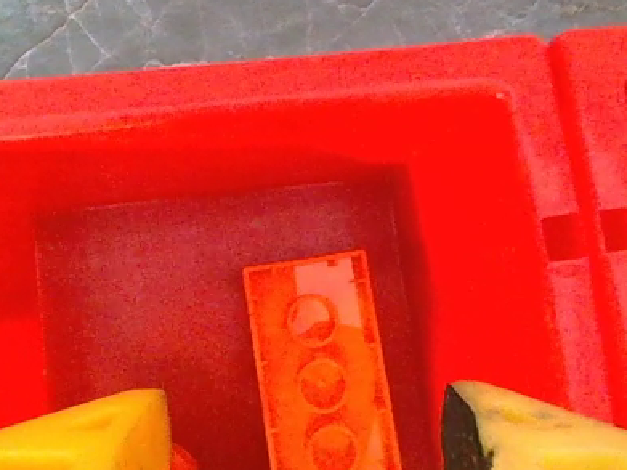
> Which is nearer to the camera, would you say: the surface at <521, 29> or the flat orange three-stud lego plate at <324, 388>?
the flat orange three-stud lego plate at <324, 388>
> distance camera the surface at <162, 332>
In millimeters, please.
about 168 millimeters
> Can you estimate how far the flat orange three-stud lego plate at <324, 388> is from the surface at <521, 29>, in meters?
about 0.122 meters
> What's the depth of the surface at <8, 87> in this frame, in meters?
about 0.093 meters
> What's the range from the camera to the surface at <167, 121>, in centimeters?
about 9.8 centimeters
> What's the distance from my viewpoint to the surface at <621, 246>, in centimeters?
about 10.3 centimeters
